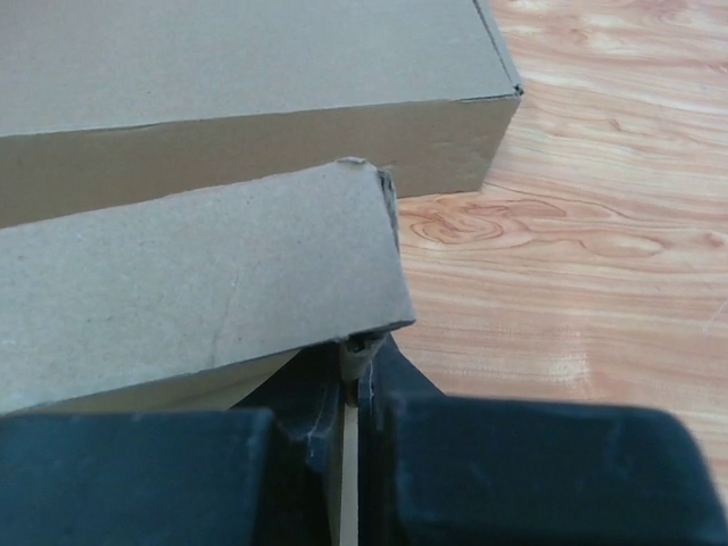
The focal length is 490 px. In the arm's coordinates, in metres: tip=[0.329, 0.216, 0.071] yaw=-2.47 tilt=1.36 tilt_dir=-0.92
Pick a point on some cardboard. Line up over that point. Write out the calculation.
Cardboard: at (61, 108)
Going straight down, the gripper lands at: (330, 329)
Gap right in the picture ≈ -0.099 m
Gap up in the picture ≈ 0.078 m
Picture right, in the arm's axes = (cos(yaw), sin(yaw)) = (cos(-2.47), sin(-2.47)) = (-0.783, -0.622)
Picture up, in the arm's axes = (-sin(yaw), cos(yaw)) = (0.622, -0.783)
Move = gap right × picture right + gap up × picture up = -0.099 × (-0.783, -0.622) + 0.078 × (0.622, -0.783) = (0.126, 0.001) m
Target = tip + move = (0.329, 0.216) + (0.126, 0.001) = (0.455, 0.217) m
Length of the move = √(0.126² + 0.001²) = 0.126 m
Lined up to begin with (within 0.02 m)? 0.126 ≥ 0.02, so no
